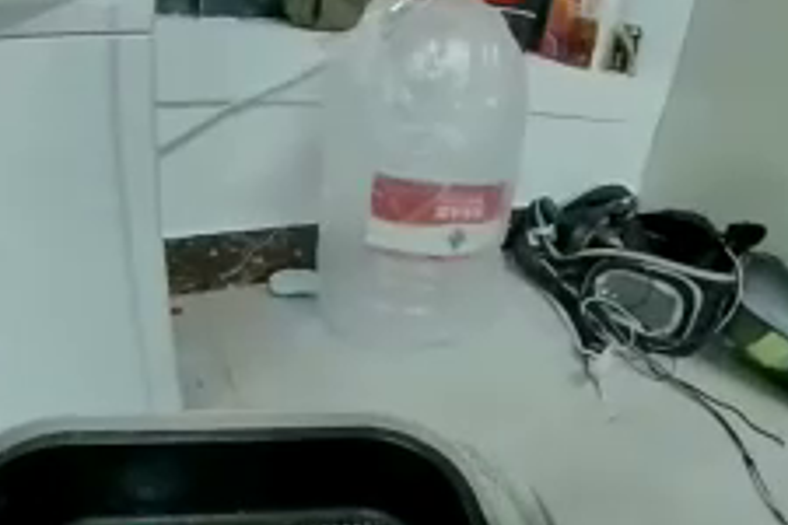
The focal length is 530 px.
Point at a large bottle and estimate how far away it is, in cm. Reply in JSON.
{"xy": [432, 85], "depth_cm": 55.8}
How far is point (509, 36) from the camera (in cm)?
59.9
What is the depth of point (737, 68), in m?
0.98
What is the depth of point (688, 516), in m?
0.54
